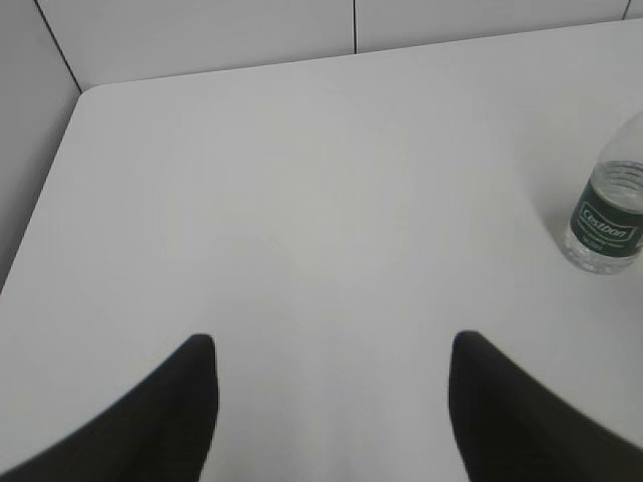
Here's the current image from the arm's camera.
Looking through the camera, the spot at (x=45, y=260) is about 494 millimetres away.
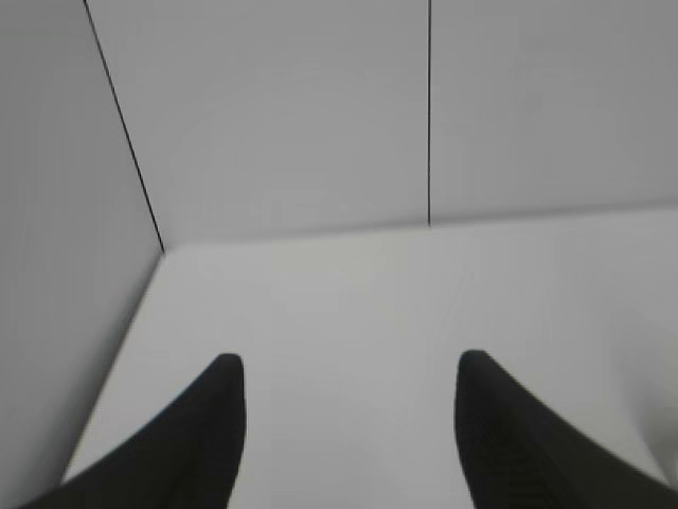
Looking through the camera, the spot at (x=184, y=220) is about 711 millimetres away.
